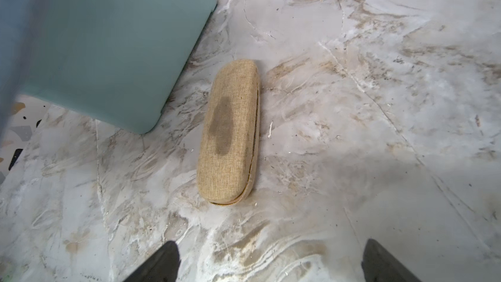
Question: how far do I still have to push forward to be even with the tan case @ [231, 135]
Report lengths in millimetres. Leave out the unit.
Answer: 119

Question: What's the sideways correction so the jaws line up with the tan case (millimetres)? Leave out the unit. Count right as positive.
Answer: -42

